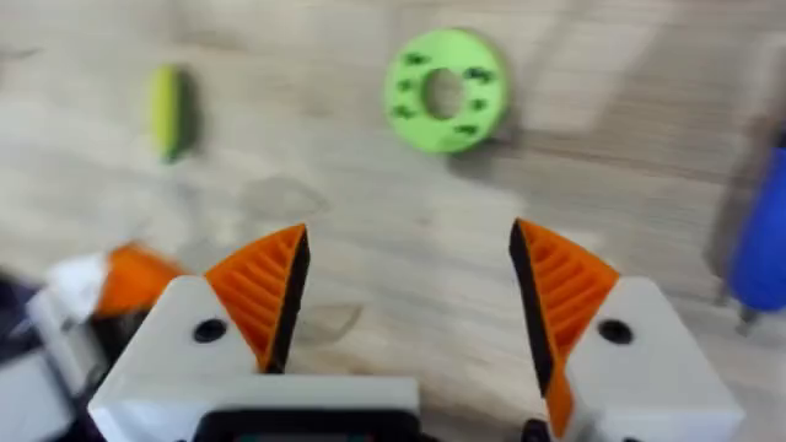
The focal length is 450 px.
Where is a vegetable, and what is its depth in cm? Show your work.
Position in the image: (167, 112)
Endpoints: (173, 64), (177, 158)
Size in pixels = √((177 - 173)² + (158 - 64)²) = 94 px
Physical size ≈ 9.0 cm
Depth = focal length × physical size / size in pixels = 450 × 9.0 / 94 = 43.1 cm
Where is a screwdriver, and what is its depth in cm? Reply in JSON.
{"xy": [762, 233], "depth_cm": 26.2}
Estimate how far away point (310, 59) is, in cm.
37.9
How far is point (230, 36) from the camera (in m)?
0.403
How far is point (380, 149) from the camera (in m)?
0.380
